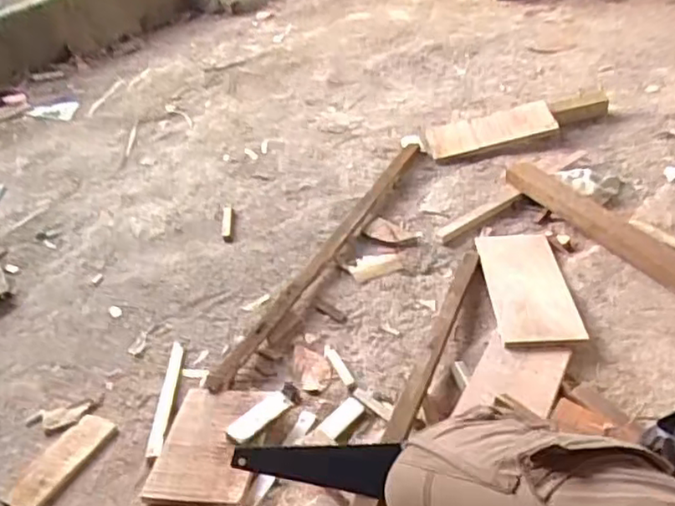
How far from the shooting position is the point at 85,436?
1.00m

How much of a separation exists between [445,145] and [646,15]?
101.4 centimetres

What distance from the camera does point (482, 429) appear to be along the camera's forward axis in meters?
0.61

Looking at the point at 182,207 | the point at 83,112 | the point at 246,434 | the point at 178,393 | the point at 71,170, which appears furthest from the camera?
the point at 83,112

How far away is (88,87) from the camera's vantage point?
2.38 metres

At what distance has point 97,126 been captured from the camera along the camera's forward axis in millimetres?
2137

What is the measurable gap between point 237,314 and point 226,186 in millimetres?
489

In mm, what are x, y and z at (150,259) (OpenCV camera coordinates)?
(-393, 17, 1420)

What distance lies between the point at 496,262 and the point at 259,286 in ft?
1.51

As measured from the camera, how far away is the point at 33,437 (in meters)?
1.03

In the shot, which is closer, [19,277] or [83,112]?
[19,277]

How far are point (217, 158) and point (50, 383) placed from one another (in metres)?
0.82

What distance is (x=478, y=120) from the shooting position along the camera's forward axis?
1.62 metres

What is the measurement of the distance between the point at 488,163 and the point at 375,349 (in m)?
0.60

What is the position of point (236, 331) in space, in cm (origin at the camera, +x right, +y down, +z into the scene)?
(-18.2, 14.6, 120.1)

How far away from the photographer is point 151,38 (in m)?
2.64

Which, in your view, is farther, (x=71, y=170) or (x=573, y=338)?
(x=71, y=170)

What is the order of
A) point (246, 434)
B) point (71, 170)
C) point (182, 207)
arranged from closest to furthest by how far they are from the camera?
point (246, 434)
point (182, 207)
point (71, 170)

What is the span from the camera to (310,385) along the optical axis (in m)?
1.06

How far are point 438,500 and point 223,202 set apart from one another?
1.09 m

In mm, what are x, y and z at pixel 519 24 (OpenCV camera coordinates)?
(610, -757, 2184)

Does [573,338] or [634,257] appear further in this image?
[634,257]

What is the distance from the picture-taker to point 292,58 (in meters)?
2.31
